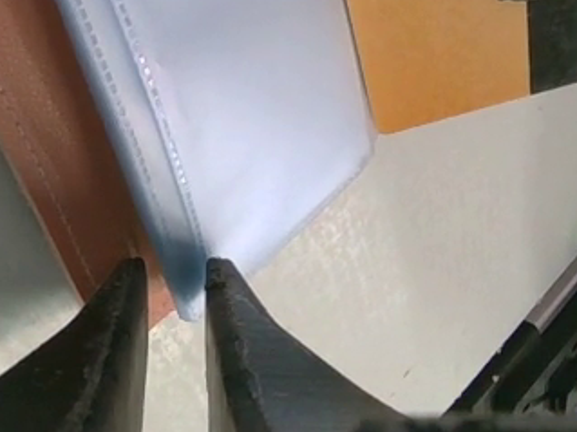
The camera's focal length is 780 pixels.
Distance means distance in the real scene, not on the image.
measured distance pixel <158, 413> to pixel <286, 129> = 78mm
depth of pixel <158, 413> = 183mm
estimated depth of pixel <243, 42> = 131mm
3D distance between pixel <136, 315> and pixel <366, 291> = 124mm
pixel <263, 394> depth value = 82mm
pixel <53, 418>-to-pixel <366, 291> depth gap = 160mm
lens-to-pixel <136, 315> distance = 117mm
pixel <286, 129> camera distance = 149mm
